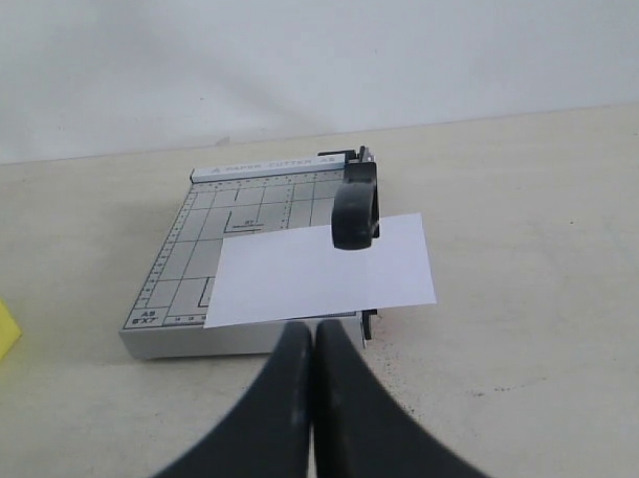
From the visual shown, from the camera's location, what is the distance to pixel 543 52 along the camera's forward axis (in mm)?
578

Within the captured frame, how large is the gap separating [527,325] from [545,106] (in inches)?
13.75

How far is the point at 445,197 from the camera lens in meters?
0.51

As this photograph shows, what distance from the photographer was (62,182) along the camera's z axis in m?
0.67

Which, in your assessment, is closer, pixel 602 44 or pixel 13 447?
pixel 13 447

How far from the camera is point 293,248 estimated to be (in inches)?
16.69

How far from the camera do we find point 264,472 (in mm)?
63

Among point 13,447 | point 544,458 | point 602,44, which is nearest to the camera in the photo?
point 544,458

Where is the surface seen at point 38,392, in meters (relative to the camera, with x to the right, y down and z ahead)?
(-0.211, 0.115, 0.395)

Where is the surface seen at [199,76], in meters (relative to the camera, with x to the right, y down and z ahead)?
(-0.147, -0.199, 0.627)

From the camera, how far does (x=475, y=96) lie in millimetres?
616

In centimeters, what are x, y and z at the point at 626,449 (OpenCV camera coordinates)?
(17.2, 11.8, 29.7)

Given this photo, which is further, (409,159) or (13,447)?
(409,159)

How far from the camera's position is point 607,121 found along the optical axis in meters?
0.58

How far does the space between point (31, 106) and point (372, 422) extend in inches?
28.91

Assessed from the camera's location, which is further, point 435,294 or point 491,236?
point 491,236

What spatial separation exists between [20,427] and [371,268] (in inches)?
10.81

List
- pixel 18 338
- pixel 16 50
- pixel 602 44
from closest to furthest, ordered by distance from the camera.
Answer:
pixel 18 338
pixel 602 44
pixel 16 50

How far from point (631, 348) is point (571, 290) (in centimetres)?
6.0

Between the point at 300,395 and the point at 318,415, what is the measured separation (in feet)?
0.05

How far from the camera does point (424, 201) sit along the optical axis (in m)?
0.51

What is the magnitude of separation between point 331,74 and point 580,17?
0.28 meters

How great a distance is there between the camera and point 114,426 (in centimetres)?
36.1
